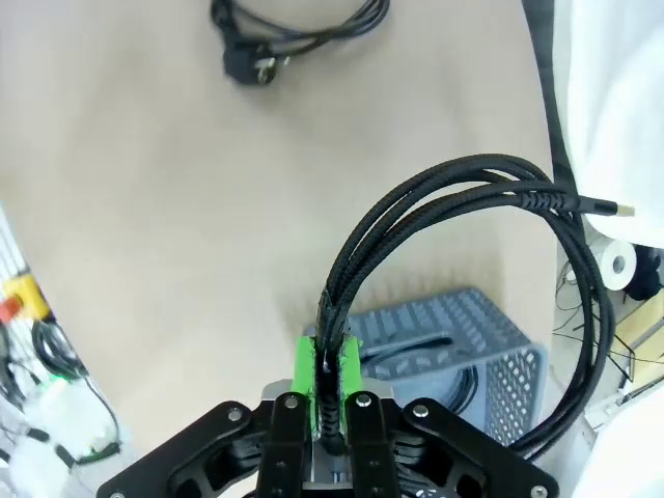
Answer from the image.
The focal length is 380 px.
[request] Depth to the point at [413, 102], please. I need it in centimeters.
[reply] Around 30.4 cm.
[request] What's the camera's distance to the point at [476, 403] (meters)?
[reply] Depth: 0.445 m.
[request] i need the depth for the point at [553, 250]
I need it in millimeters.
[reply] I'd estimate 365 mm.
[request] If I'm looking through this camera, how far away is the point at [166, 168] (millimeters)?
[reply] Approximately 318 mm.
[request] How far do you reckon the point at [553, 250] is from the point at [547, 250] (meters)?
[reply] 0.009 m
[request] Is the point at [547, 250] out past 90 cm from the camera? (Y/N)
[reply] N
